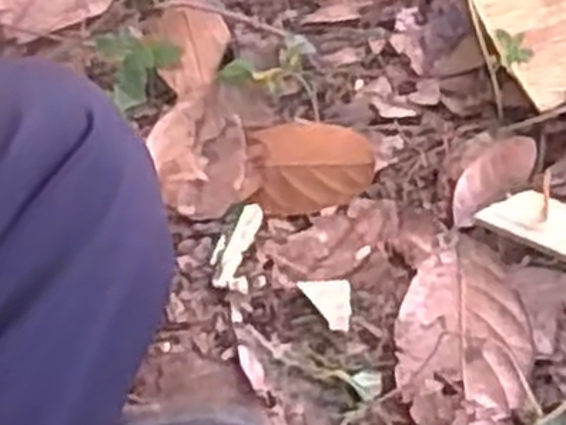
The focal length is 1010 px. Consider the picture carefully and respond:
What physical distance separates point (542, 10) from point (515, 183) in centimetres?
12.9

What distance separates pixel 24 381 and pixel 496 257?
0.31 m

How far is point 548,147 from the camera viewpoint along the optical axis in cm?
66.4

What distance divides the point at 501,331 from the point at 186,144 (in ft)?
0.80

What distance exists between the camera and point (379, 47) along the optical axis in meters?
0.71

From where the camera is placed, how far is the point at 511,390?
1.921ft

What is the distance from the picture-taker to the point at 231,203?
2.199ft

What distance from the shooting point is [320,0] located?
0.73 meters

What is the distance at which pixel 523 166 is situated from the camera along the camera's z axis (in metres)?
0.65

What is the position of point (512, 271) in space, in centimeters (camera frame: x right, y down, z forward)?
(14.6, 3.8, 62.7)

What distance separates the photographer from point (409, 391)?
0.60m

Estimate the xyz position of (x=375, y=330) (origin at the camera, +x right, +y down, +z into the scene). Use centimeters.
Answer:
(5.9, 7.3, 62.8)

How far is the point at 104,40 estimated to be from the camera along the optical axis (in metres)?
0.71

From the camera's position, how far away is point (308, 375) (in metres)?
0.61

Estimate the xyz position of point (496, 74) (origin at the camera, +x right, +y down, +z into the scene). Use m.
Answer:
(0.148, -0.095, 0.680)

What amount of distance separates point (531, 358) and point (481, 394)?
0.126 ft

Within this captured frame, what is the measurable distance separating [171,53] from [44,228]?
28.3 cm
